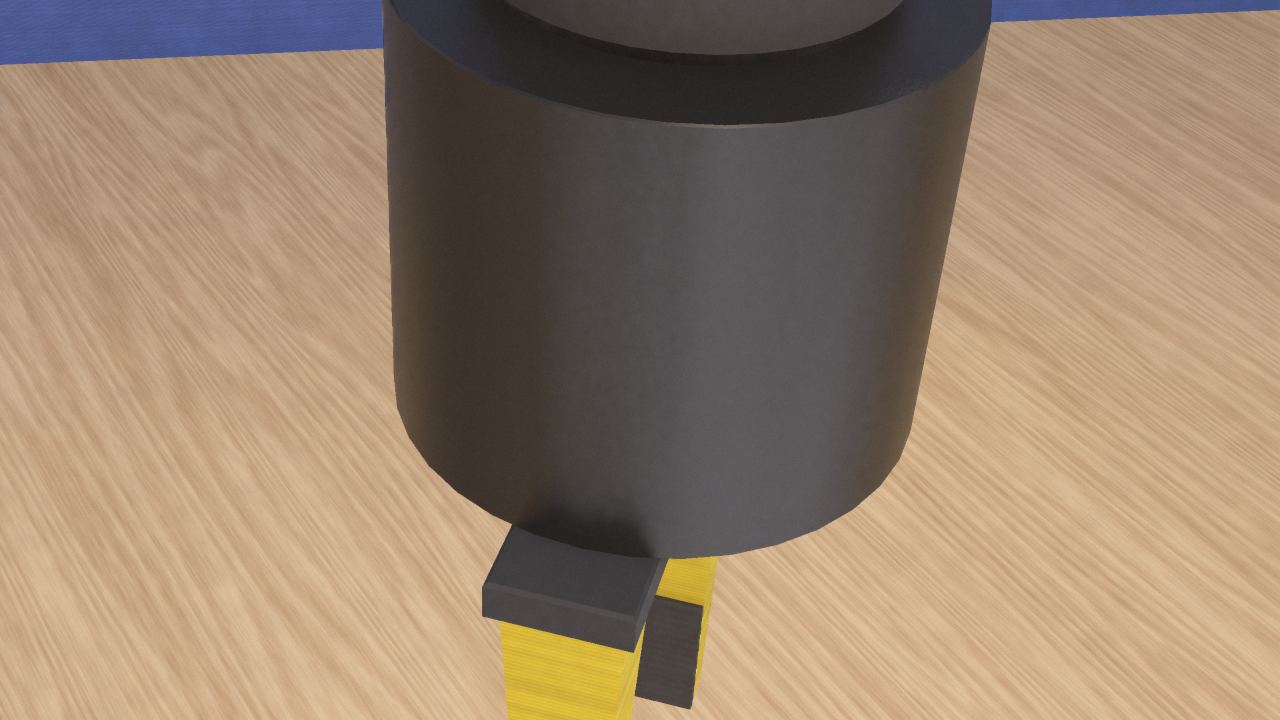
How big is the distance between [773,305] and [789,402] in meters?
0.01

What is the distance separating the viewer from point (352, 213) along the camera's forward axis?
7.244 feet

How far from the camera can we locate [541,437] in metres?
0.21

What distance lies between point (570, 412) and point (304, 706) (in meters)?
1.44

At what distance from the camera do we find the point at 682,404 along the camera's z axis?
0.668 feet

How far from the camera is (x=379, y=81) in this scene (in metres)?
2.47

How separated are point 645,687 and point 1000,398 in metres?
1.70

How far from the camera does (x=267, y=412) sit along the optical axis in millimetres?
1899

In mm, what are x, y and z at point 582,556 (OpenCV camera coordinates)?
(-7, 24, 218)

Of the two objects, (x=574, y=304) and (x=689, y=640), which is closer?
(x=574, y=304)

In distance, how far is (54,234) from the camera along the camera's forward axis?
214.0 centimetres

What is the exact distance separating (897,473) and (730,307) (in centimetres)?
170.1

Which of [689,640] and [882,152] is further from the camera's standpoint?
[689,640]

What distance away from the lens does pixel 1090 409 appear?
197.5 centimetres

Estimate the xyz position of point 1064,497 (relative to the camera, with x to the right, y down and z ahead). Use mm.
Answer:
(433, 140, 1857)

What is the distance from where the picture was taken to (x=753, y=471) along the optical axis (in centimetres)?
21.2

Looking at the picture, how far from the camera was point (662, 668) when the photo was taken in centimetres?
32.0

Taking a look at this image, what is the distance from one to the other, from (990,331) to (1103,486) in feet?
0.90

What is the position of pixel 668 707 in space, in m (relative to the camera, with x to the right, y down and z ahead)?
(0.025, 0.306, 1.604)

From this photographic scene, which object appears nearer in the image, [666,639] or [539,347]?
[539,347]

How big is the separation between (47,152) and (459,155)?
2223 millimetres
